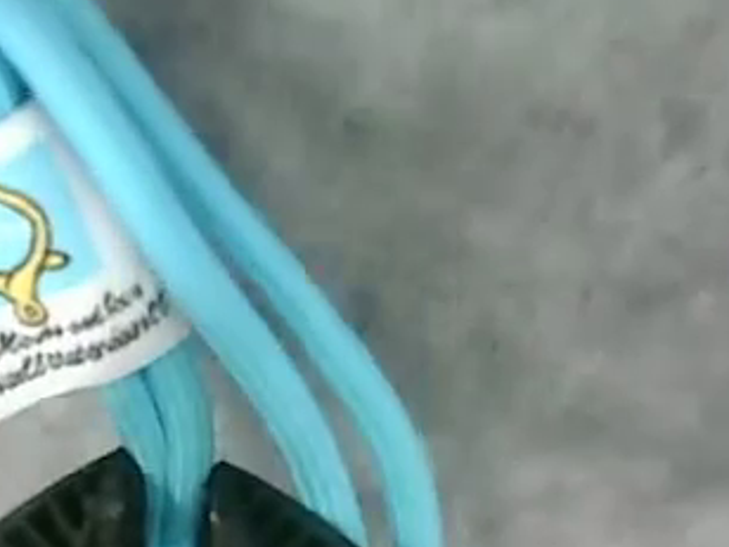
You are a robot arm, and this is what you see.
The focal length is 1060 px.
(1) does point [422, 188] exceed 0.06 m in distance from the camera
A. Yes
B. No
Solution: A. Yes
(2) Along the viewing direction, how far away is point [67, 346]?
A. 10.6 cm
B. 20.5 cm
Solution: A. 10.6 cm
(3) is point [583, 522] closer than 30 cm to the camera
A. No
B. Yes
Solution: B. Yes
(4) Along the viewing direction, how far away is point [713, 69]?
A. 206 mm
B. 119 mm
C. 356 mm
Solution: B. 119 mm
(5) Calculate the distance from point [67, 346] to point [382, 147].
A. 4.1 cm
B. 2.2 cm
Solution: A. 4.1 cm
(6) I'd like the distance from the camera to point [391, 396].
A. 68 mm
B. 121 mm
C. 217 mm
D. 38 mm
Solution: B. 121 mm
